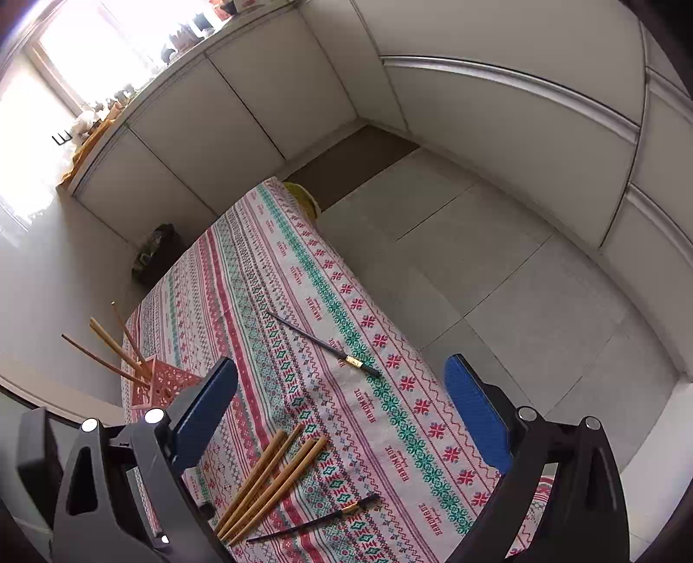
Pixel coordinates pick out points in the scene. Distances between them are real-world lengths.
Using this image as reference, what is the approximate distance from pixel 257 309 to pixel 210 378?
0.32m

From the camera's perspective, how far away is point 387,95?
0.74 metres

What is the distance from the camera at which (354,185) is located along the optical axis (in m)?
0.95

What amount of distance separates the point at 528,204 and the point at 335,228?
0.61 metres

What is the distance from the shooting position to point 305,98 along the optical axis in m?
0.92

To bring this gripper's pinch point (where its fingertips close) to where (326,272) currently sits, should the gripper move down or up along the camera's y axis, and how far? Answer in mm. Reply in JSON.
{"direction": "up", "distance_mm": 57}

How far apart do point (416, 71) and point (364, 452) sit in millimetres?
823

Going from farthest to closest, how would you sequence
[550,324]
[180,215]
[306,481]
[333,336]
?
[180,215] > [550,324] > [333,336] > [306,481]

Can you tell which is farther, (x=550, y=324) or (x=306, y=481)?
(x=550, y=324)

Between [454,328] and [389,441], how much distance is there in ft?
1.32

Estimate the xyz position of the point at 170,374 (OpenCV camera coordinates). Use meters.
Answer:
(-0.248, 0.127, 0.313)

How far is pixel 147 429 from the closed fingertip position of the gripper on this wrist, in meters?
0.10

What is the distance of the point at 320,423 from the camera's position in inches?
10.42

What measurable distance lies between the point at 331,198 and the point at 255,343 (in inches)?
29.34

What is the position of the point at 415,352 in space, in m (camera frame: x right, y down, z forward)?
(0.079, 0.070, 0.274)

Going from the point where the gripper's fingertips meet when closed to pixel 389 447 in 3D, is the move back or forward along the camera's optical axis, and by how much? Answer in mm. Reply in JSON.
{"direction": "forward", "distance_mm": 94}

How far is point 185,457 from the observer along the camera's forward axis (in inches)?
2.36

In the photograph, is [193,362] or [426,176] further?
[426,176]

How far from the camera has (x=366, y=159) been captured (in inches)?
39.93

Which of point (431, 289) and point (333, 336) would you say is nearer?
point (333, 336)

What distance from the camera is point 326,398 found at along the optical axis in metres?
0.28

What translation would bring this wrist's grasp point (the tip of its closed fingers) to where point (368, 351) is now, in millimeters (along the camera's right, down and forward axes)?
(28, 33, 153)

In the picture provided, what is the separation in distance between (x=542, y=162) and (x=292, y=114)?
959mm

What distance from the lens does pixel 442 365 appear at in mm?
541

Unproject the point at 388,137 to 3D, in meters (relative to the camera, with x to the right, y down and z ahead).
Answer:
(0.207, -0.662, 1.036)

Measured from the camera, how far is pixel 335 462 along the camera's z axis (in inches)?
9.24

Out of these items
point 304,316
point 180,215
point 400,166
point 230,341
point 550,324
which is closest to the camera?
point 304,316
